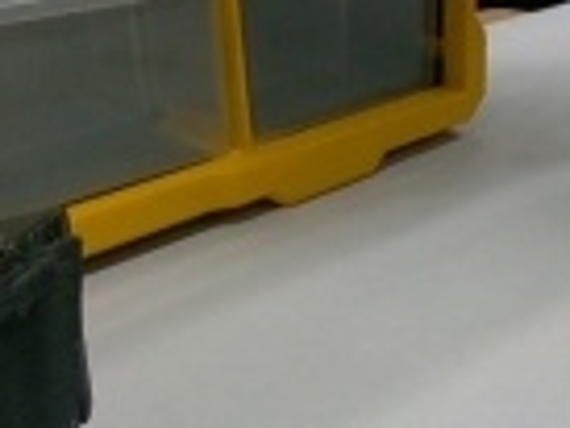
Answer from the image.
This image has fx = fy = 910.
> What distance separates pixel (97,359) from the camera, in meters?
Estimated at 0.286 m.
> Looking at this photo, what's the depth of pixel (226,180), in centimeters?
Depth: 35.9 cm.
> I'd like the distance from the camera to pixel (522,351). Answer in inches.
Looks like 10.5 in.
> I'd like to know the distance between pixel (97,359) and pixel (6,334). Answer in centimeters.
Somewhere around 20.4 cm.
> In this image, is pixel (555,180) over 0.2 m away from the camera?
yes
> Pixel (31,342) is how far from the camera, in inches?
About 3.6 in from the camera.
